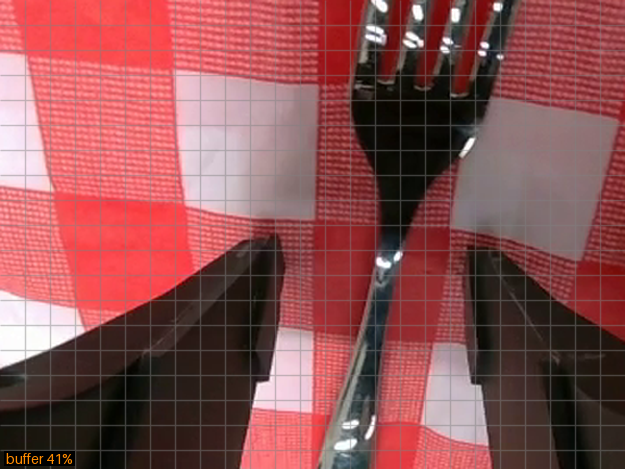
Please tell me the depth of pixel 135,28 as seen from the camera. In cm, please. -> 13 cm
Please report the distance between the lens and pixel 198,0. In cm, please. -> 12 cm
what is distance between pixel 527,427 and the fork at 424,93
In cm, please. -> 6 cm
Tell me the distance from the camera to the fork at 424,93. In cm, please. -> 12 cm
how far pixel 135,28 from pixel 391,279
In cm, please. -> 7 cm
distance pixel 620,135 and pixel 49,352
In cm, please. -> 10 cm
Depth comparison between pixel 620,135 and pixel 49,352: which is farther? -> pixel 620,135
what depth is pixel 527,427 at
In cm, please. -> 9 cm
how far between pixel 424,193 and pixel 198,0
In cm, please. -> 6 cm
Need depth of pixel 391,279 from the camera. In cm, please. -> 15 cm
